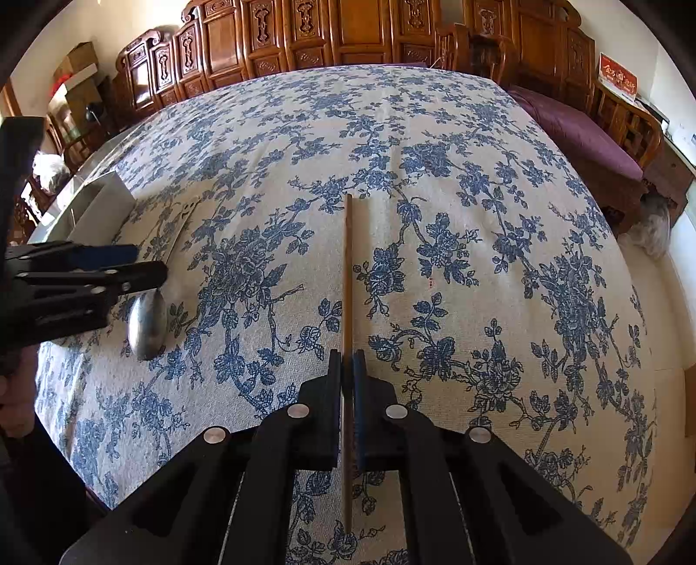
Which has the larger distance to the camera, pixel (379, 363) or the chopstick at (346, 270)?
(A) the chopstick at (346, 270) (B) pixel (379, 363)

(A) the chopstick at (346, 270)

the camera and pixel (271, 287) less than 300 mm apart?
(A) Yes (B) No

(A) Yes

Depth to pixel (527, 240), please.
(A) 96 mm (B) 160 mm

(B) 160 mm

